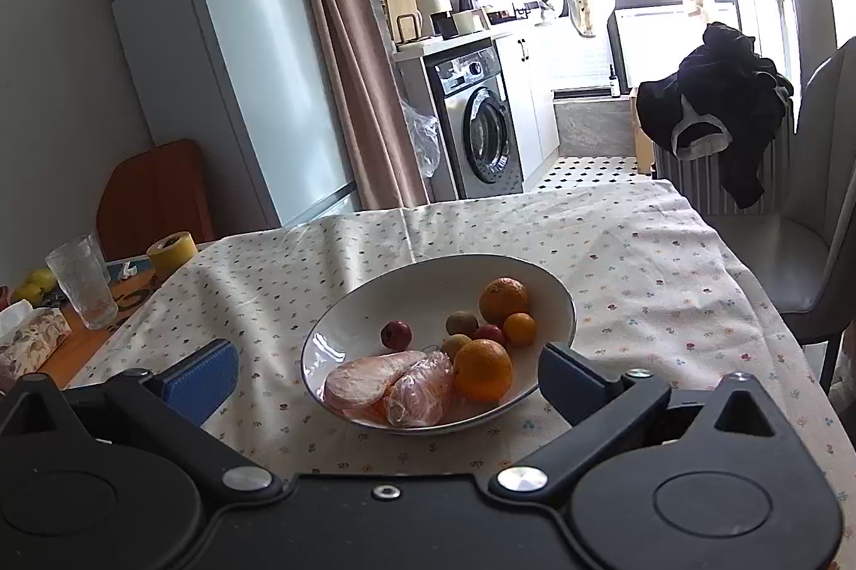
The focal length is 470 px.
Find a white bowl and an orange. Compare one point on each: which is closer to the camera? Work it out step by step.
White bowl: at (419, 295), depth: about 42.0 cm
Orange: at (482, 366), depth: about 28.3 cm
Depths: 28.3 < 42.0
Answer: orange
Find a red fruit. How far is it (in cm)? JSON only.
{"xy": [395, 334], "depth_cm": 37.3}
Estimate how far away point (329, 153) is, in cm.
137.4
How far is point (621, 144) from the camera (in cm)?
250.1
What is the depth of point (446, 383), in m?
0.294
